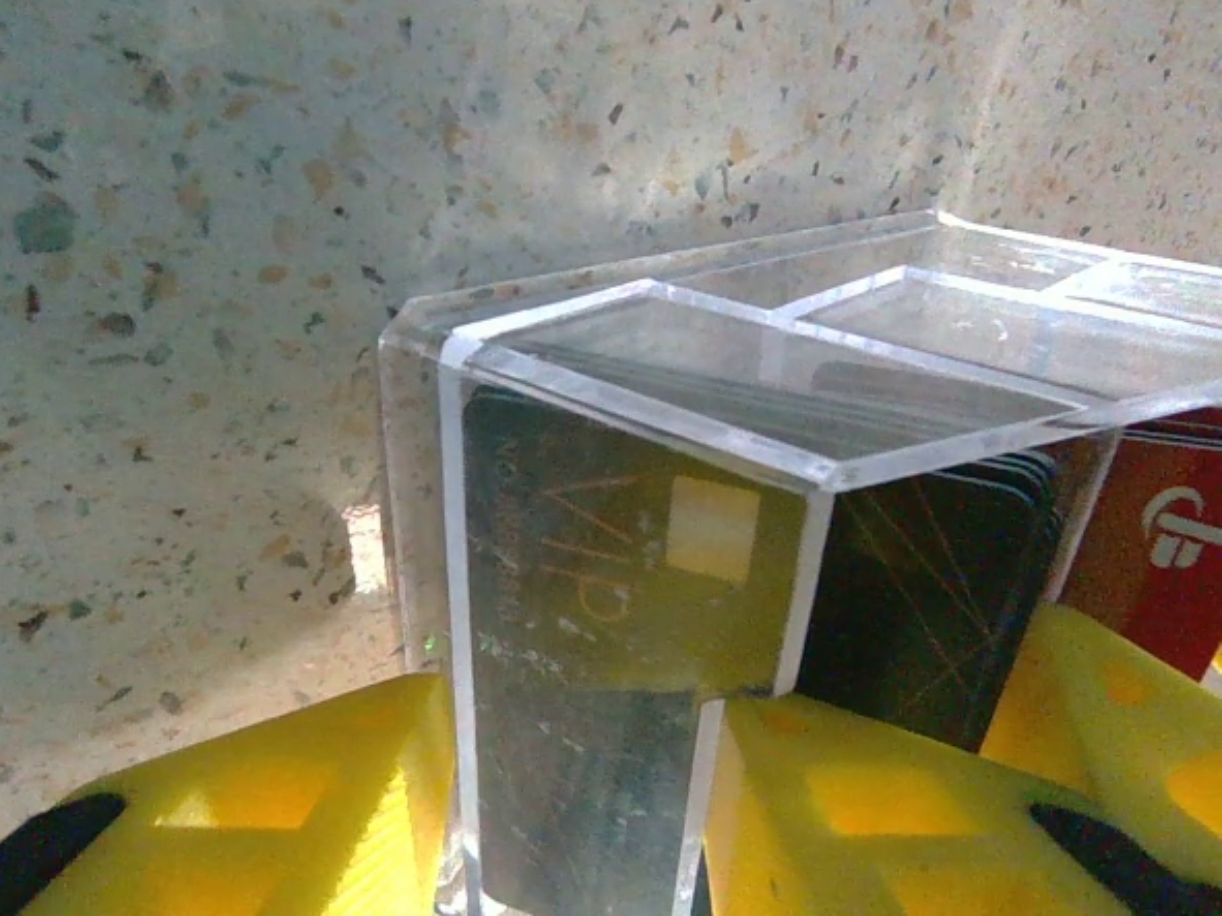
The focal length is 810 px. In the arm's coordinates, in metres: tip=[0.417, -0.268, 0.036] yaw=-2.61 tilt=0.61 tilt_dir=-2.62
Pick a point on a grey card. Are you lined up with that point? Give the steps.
Grey card: at (582, 565)
Spot straight below the gripper: (571, 714)
Error right in the picture: about 0.002 m
Error up in the picture: about 0.020 m
Picture right, in the arm's axes = (cos(yaw), sin(yaw)) = (cos(-2.61), sin(-2.61)) = (-0.862, -0.507)
Picture up, in the arm's axes = (-sin(yaw), cos(yaw)) = (0.507, -0.862)
Move = error right * picture right + error up * picture up = 0.002 * (-0.862, -0.507) + 0.020 * (0.507, -0.862) = (0.008, -0.018) m
New position = tip + move = (0.417, -0.268) + (0.008, -0.018) = (0.425, -0.286) m
Length of the move = sqrt(0.008^2 + (-0.018)^2) = 0.01970 m
Lined up (within 0.02 m)? 0.01970 < 0.02, so yes
